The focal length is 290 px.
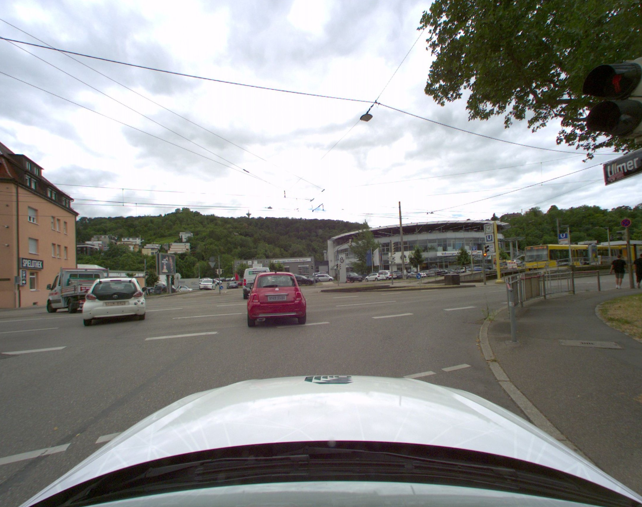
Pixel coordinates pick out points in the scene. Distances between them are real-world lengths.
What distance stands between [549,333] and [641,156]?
4555mm

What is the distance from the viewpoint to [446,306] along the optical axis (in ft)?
35.5

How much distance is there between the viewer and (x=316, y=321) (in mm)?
8488

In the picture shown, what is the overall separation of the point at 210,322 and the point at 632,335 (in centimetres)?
971

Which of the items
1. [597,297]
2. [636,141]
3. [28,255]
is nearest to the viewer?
[636,141]

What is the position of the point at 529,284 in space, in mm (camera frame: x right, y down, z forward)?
(7425, 1106, 10005)

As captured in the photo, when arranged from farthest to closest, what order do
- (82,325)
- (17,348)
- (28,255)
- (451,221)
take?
(451,221), (28,255), (82,325), (17,348)

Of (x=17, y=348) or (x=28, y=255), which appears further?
(x=28, y=255)

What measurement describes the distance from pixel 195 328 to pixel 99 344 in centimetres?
207

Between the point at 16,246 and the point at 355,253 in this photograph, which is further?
the point at 355,253

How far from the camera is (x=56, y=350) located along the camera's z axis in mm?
5891

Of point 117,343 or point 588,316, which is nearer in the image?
point 117,343

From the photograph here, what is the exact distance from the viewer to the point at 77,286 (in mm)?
13352

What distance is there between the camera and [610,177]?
2.52m

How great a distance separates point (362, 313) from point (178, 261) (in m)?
79.7

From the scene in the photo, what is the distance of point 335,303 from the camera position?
494 inches

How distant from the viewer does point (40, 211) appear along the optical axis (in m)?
31.8

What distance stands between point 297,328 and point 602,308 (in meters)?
8.38

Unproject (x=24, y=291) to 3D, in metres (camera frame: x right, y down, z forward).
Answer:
(-28.82, 3.65, 28.09)

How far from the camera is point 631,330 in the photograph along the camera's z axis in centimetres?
527

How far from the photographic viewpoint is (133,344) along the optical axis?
20.4 feet

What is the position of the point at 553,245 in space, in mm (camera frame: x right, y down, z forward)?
(24951, -847, 30355)

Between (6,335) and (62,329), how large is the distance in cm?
114
